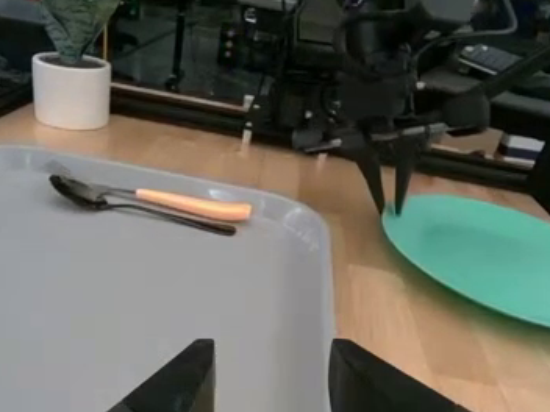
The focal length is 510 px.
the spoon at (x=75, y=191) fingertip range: 39cm
